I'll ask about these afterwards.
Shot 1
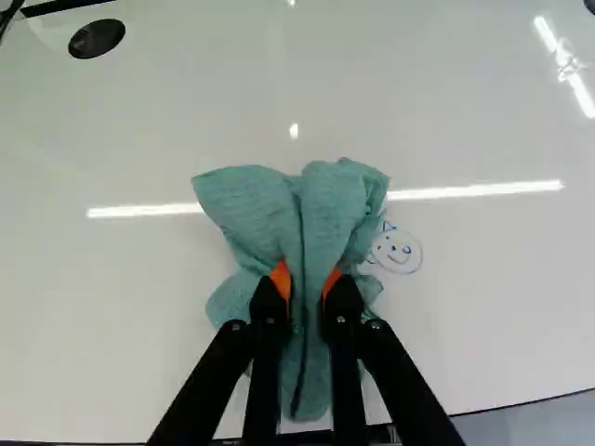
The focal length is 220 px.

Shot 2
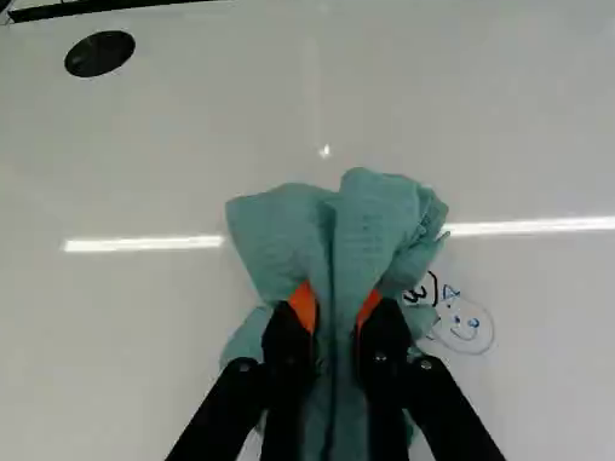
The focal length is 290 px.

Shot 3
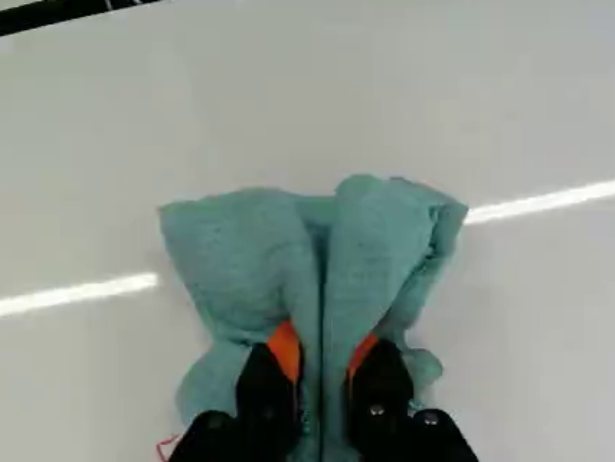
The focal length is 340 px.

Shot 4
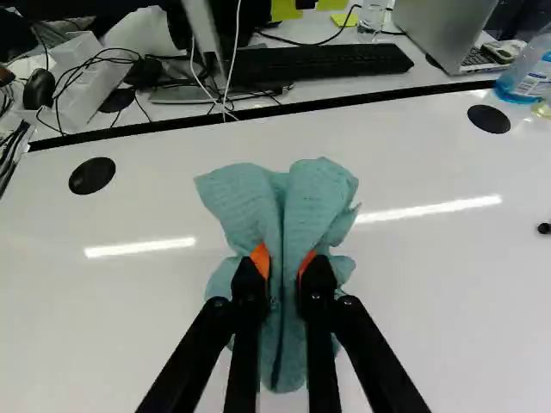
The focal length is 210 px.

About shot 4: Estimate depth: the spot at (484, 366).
24.4 centimetres.

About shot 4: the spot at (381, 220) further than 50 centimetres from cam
No.

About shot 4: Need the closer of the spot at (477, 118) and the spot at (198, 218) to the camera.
The spot at (198, 218).

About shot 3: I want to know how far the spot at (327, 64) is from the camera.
29.8 centimetres.

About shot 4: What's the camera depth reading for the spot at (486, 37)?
53.7 centimetres.

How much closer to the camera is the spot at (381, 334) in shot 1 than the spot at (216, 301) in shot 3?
6.5 centimetres.

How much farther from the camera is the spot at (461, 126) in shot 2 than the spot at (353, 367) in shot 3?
16.0 centimetres.

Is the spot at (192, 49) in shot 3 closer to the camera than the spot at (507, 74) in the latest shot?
Yes.

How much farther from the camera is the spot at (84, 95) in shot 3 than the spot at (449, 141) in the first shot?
4.8 centimetres.

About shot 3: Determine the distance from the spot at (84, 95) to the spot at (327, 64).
19.8 centimetres.

